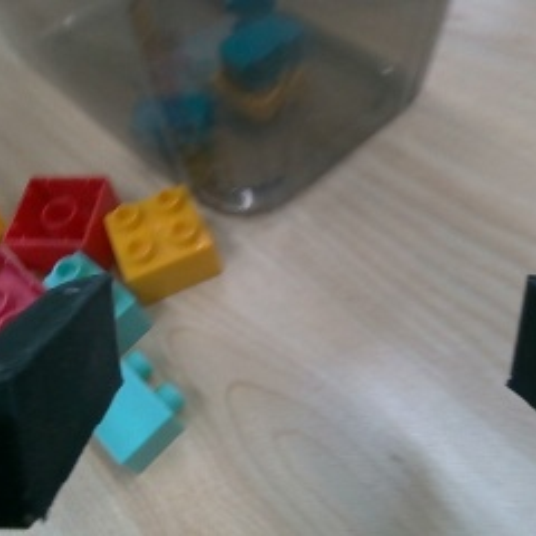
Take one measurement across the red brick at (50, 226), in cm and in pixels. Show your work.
True size ≈ 3.3 cm
Endpoints: (10, 226), (103, 226)
Size in the image = 103 - 10 = 93 px
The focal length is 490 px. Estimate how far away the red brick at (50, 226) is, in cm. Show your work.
Depth = focal length × true size / size in the image = 490 × 3.3 / 93 = 17.4 cm
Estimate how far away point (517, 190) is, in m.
0.191
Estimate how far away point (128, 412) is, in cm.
14.0
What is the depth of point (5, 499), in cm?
6.5
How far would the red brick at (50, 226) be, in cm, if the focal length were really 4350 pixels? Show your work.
Depth = focal length × true size / size in the image = 4350 × 3.3 / 93 = 154.4 cm
